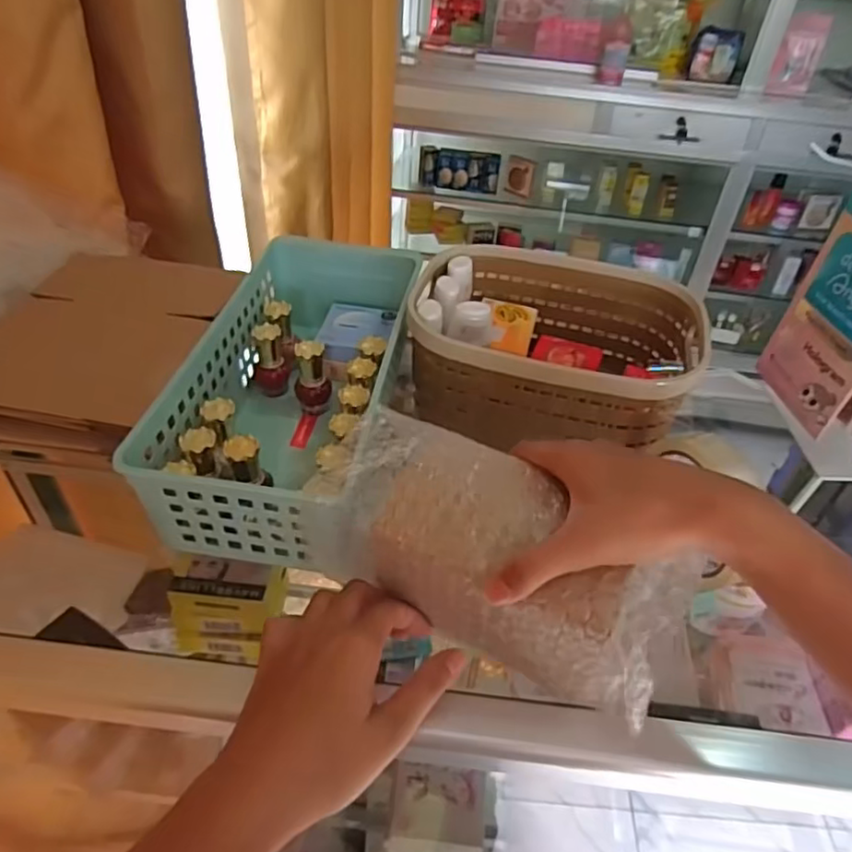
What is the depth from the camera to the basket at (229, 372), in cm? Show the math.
Edges: (329, 241), (189, 555)
Physical span across the view ≈ 26.1 cm
Span in the image = √((329 − 189)² + (555 − 241)²) = 344 px
Focal length ≈ 630 px
Distance = focal length × physical span ÷ span in the image = 630 × 26.1 ÷ 344 = 47.8 cm
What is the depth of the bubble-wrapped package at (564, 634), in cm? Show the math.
Edges: (352, 459), (687, 637)
Physical span across the view ≈ 21.4 cm
Span in the image = √((687 − 352)² + (637 − 459)²) = 379 px
Distance = focal length × physical span ÷ span in the image = 630 × 21.4 ÷ 379 = 35.6 cm
